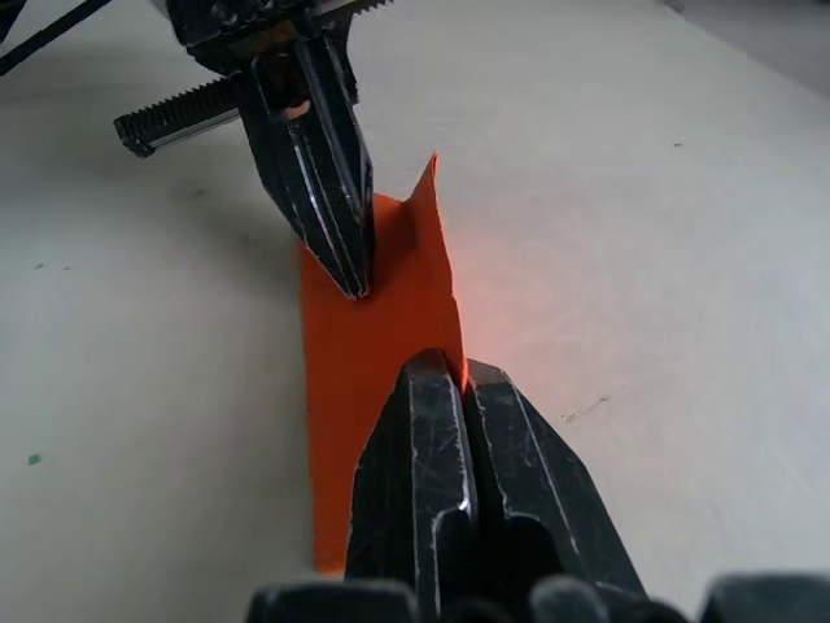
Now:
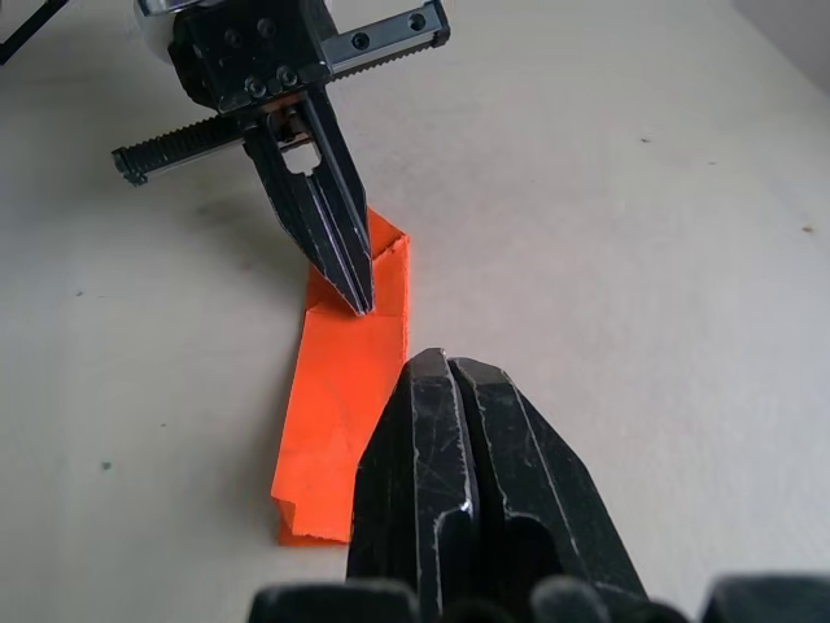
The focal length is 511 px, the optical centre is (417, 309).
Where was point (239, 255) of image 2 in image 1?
[239, 236]
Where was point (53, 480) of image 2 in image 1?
out of view
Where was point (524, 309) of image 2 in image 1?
[570, 294]
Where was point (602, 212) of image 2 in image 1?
[641, 207]
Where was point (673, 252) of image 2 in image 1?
[725, 244]
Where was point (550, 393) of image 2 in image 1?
[613, 380]
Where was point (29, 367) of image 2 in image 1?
out of view
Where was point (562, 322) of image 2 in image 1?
[615, 307]
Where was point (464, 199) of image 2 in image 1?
[491, 192]
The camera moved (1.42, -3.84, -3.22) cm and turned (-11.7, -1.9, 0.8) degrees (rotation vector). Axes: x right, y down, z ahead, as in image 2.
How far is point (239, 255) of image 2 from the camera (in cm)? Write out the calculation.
Same point in image 1: (239, 236)
Lens distortion: small
Corrected for the turn = (239, 236) rotated by (11.7, 1.9, -0.8) degrees = (247, 129)
Shift in y = 129 - 255 = -126 px
Pixels from centre = 129 - 309 = -180 px
Depth = (focal length * move down - pixels from centre * move ahead) / shift = (511 * (-3.84) - (-180) * (-3.22)) / (-126) = (-1962.24 - 579.6) / (-126) = -2541.84 / (-126) = 20.2 cm
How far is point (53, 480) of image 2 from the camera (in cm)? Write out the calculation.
Same point in image 1: out of view, so can't triangulate
Depth by eye ≈ 15.9 cm
